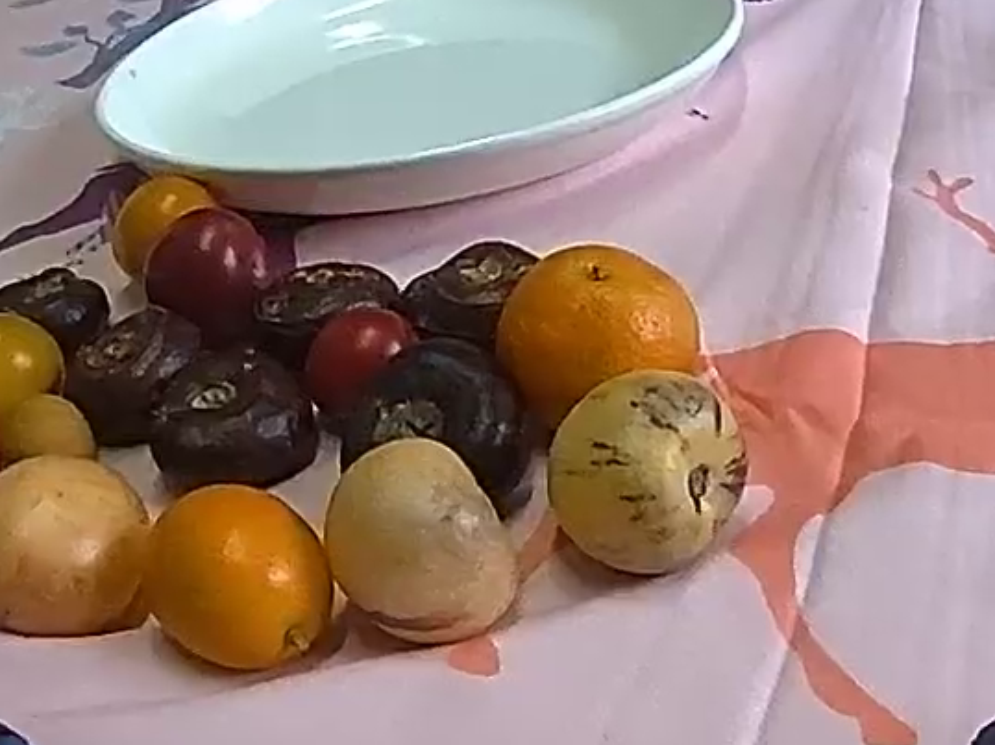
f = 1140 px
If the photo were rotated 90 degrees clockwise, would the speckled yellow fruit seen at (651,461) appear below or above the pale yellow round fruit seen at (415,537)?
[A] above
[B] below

B

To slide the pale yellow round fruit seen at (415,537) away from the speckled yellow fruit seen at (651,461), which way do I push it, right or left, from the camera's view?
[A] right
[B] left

B

